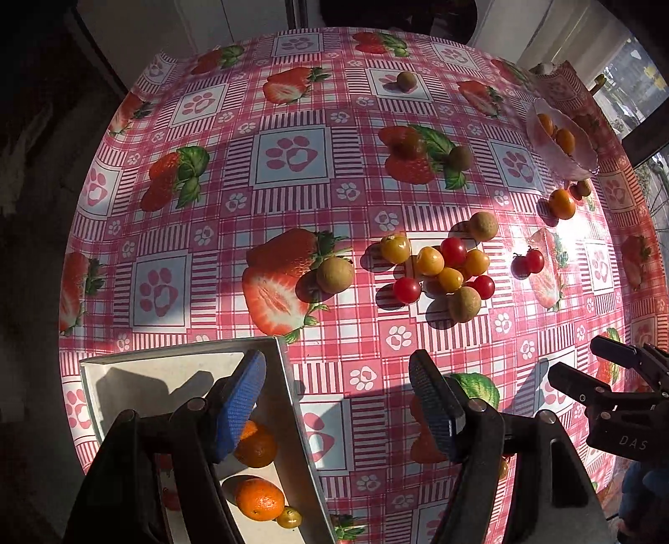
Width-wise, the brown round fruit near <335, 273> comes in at 26 millimeters.
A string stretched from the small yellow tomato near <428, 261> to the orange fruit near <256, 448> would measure 180 millimeters.
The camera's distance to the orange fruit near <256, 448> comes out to 141 millimeters.
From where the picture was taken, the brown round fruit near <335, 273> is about 173 millimeters away.
